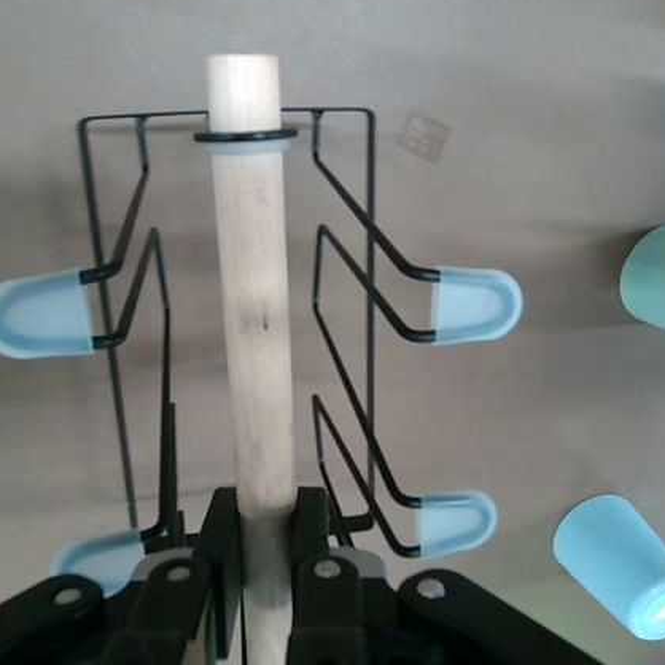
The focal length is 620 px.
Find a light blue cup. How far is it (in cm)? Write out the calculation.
Pixel: (610, 549)
Endpoints: (596, 599), (658, 537)
Span in pixels = √((658 − 596)² + (599 − 537)²) = 88 px
Real span ≈ 6.6 cm
Distance from the camera = focal length × real span ÷ span in pixels = 620 × 6.6 ÷ 88 = 46.5 cm
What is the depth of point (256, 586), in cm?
14.6
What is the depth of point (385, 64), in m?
0.354
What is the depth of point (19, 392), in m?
0.367
